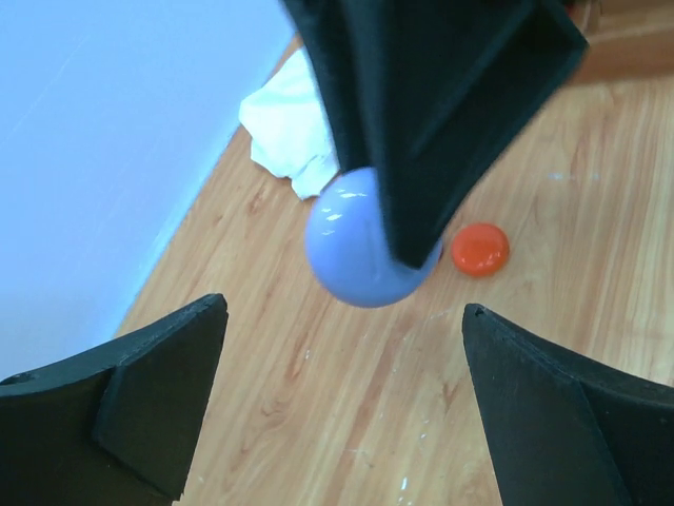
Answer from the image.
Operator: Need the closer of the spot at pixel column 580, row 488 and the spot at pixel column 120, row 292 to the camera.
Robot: the spot at pixel column 580, row 488
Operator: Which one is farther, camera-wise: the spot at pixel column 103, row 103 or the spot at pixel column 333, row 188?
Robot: the spot at pixel column 103, row 103
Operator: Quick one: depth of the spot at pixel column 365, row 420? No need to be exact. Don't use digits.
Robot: fourteen inches
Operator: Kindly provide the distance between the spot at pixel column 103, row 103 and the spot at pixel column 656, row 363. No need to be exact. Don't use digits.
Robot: twenty-seven inches
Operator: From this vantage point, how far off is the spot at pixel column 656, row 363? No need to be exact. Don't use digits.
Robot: eleven inches
